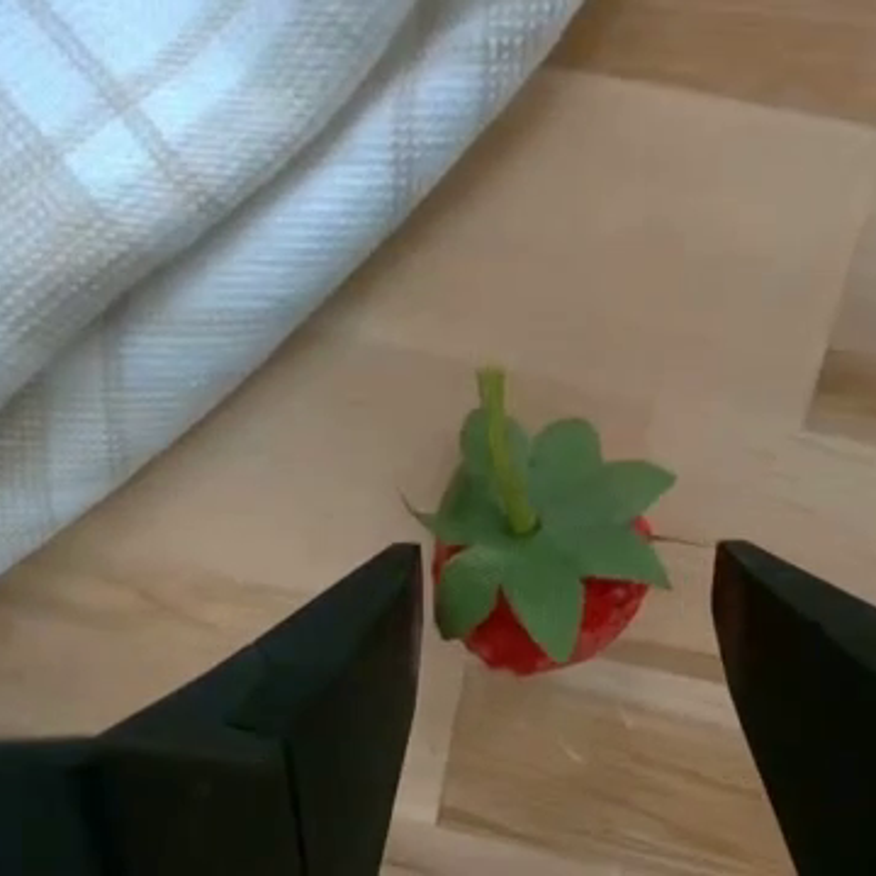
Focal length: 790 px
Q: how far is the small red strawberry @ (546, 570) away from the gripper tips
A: Around 1.1 cm to the small red strawberry @ (546, 570).
